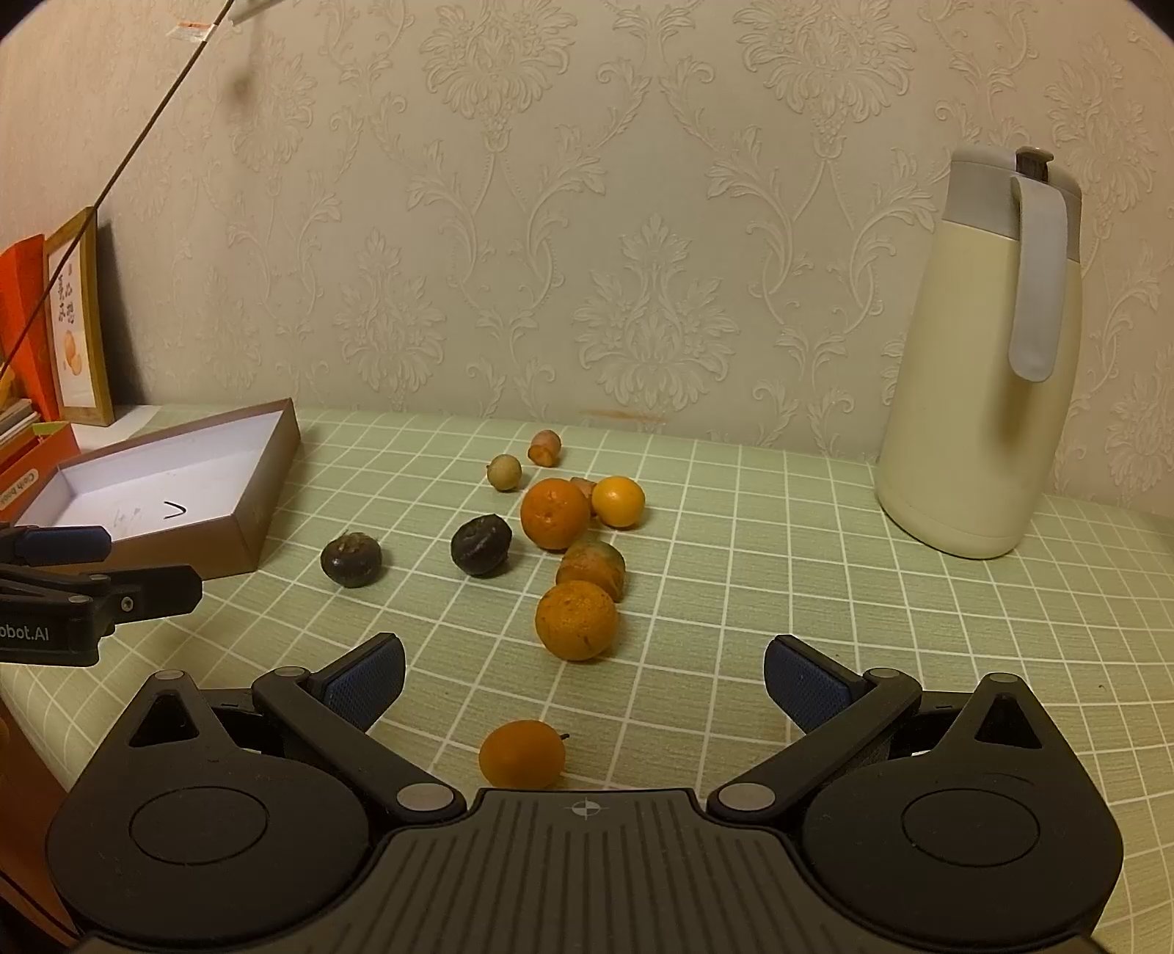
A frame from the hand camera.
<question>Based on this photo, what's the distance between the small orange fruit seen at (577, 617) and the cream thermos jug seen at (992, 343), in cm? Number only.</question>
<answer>28.2</answer>
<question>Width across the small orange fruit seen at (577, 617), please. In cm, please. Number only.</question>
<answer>4.0</answer>
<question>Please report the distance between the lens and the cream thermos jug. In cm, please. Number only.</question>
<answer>24.4</answer>
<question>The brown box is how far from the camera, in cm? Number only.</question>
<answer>41.8</answer>
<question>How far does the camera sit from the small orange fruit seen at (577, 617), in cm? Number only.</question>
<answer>25.4</answer>
